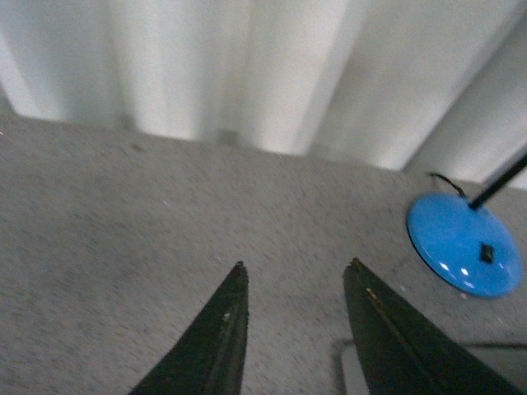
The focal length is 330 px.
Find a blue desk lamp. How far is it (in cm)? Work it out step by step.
Position in the image: (462, 240)
Edge pixels: (470, 201), (507, 292)
Size in the image = √((507 - 470)² + (292 - 201)²) = 98 px
Physical size ≈ 10.9 cm
Distance from the camera = focal length · physical size / size in the image = 330 · 10.9 / 98 = 36.7 cm
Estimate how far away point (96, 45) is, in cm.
34.2
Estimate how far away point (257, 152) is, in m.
0.425
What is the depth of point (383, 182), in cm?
44.6
